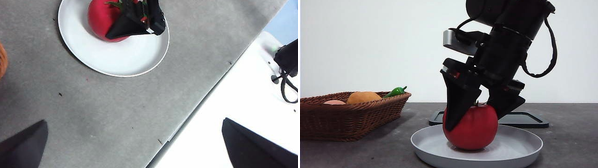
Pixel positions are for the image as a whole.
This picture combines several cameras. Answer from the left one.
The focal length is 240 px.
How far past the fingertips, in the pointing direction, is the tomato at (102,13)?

approximately 235 mm

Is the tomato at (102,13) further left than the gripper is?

yes

